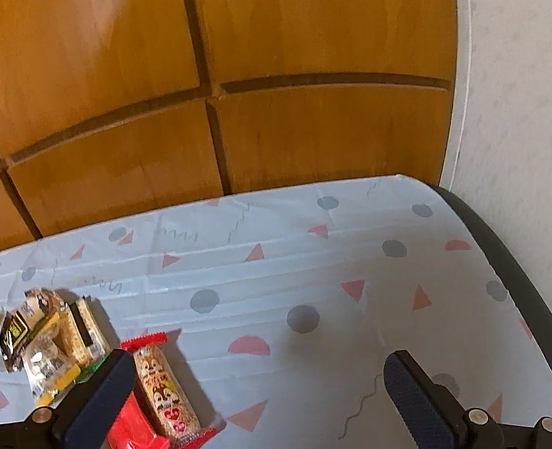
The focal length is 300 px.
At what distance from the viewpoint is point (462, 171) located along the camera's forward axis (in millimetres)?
447

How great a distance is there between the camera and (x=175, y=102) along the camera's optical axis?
1.227 feet

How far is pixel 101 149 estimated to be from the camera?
0.39 m

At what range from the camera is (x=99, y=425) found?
6.2cm

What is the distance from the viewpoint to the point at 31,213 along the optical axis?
0.41 meters

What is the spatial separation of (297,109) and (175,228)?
0.24 m

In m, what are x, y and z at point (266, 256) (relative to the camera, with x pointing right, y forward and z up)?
(-0.011, 0.340, -0.036)

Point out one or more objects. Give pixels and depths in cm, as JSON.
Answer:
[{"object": "brown wooden panelled wall", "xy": [116, 70], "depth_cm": 32.6}, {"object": "gold packets", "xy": [53, 337], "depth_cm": 22.4}, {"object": "red wrapper", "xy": [138, 440], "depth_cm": 15.7}, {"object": "tabletop", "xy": [359, 265], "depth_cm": 31.8}]

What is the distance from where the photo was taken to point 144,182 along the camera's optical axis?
1.421ft

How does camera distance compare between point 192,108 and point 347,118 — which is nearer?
point 192,108

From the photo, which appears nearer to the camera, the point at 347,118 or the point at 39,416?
the point at 39,416

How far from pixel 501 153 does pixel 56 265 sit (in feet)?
2.23

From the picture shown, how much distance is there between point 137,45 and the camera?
313mm

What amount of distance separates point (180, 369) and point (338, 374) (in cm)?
13.9

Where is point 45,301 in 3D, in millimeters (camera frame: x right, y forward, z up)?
(-274, 270, -82)

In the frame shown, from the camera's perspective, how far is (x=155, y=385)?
0.20 m

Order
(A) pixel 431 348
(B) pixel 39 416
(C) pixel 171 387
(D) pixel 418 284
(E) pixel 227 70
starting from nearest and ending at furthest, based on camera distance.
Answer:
(B) pixel 39 416
(C) pixel 171 387
(A) pixel 431 348
(D) pixel 418 284
(E) pixel 227 70

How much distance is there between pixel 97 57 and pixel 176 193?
24.9cm
